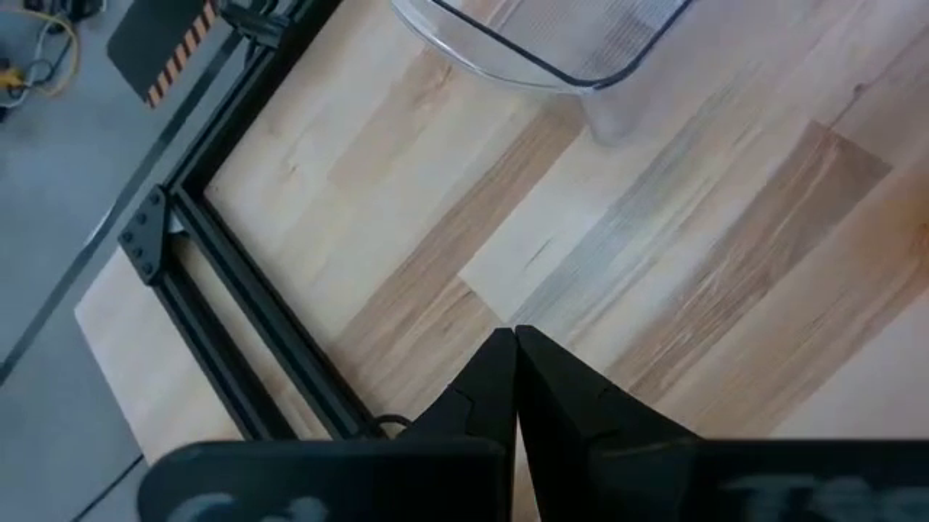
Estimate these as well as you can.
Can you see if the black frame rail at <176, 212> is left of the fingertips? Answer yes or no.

yes

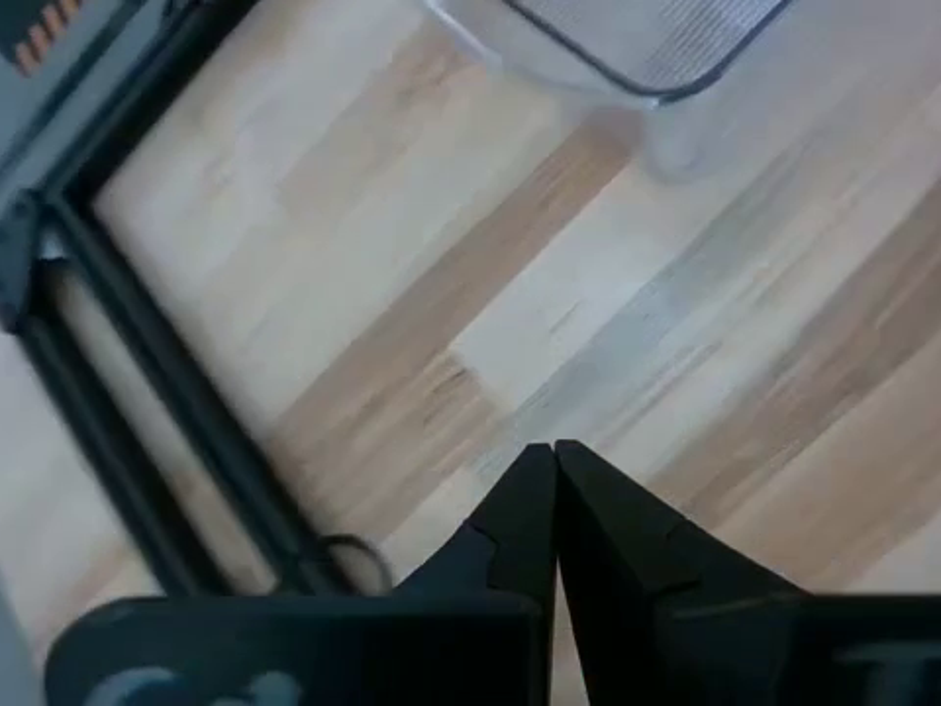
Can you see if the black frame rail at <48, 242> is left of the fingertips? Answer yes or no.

yes

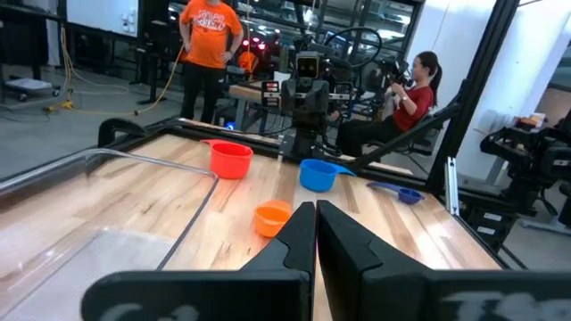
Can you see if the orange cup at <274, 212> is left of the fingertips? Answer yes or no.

yes

